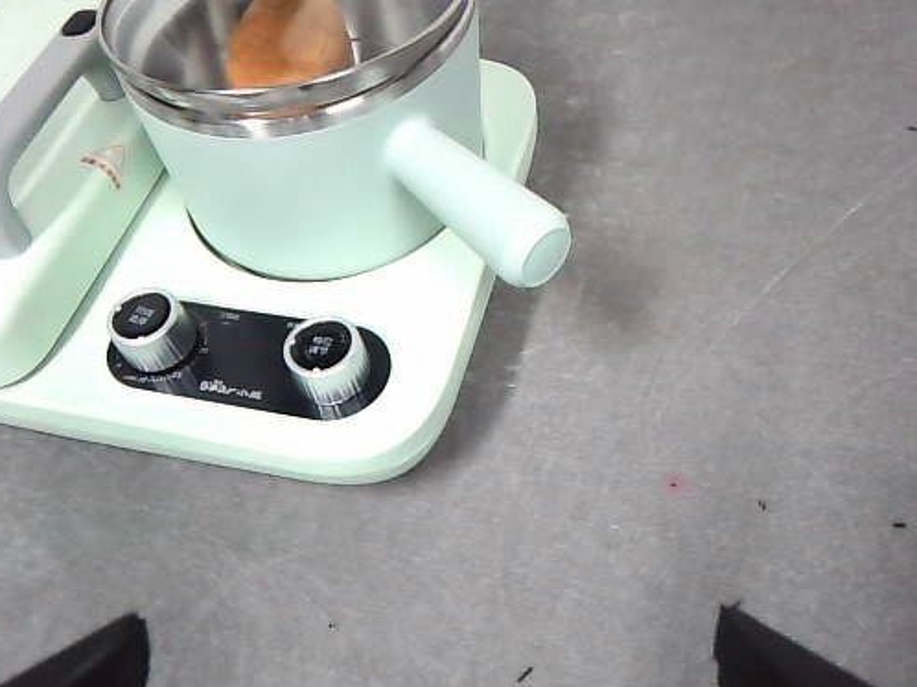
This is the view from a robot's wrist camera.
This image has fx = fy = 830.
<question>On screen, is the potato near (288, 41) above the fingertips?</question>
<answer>Yes.</answer>
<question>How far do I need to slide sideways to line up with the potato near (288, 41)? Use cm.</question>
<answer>6.1 cm to the left or so.</answer>
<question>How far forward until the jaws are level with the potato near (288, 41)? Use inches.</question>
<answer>About 11.2 in.</answer>
